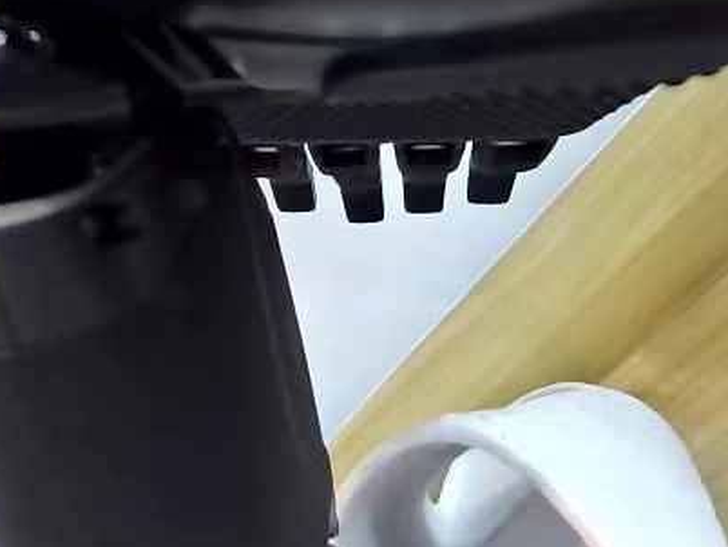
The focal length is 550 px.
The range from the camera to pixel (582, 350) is 7.9 inches.
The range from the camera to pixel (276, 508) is 2.6 inches.
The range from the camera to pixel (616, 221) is 7.5 inches.
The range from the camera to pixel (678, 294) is 7.5 inches.
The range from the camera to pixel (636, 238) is 7.5 inches.
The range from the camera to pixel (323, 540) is 3.0 inches.
